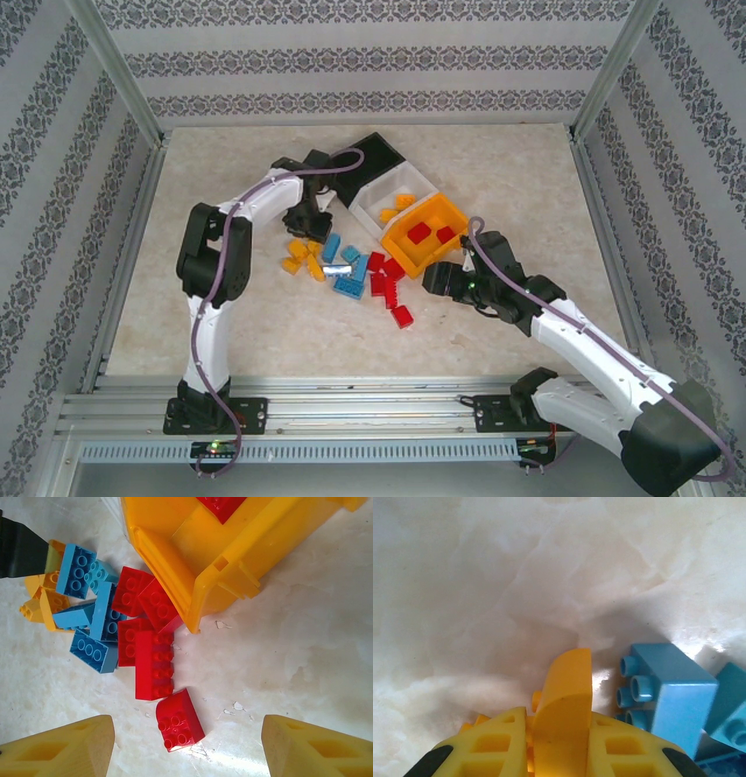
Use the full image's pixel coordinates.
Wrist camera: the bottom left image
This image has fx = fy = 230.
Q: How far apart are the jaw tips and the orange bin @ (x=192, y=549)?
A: About 18.0cm straight-line.
